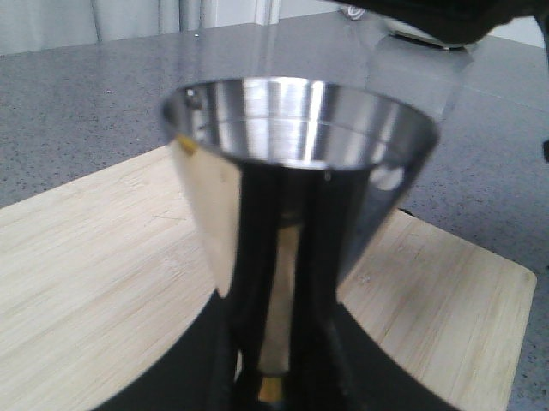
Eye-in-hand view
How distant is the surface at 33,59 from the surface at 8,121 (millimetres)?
From the surface at 8,121 to the surface at 33,59 it is 177 mm.
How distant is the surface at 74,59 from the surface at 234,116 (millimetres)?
From the surface at 234,116 to the surface at 74,59 it is 519 mm.
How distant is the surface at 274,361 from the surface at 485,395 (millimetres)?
From the surface at 485,395 to the surface at 274,361 it is 164 mm.
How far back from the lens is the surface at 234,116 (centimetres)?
The surface at 234,116 has a depth from the camera of 10.8 cm.
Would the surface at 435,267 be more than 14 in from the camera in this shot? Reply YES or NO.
NO
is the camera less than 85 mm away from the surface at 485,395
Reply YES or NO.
NO
